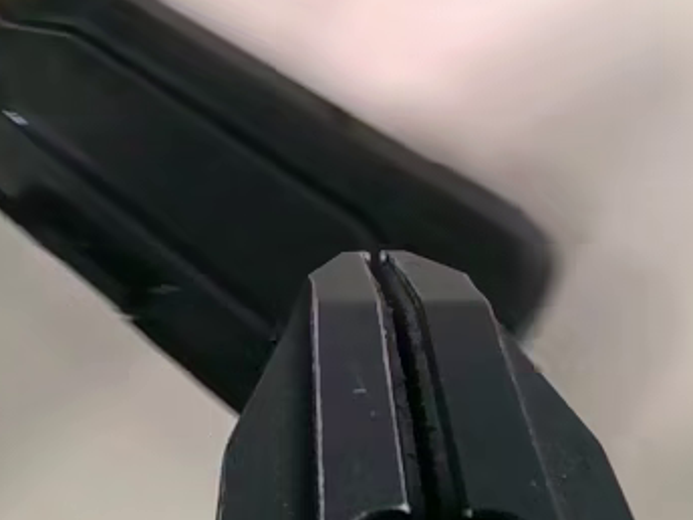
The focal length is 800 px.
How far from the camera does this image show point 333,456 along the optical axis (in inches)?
2.41

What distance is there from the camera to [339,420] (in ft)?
0.211

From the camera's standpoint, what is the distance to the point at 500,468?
0.062 m

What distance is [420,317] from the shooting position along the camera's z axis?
0.247 ft

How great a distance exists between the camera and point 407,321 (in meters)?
0.075

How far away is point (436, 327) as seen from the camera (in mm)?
73

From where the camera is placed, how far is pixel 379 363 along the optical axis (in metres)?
0.070

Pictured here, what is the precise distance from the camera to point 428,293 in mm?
78
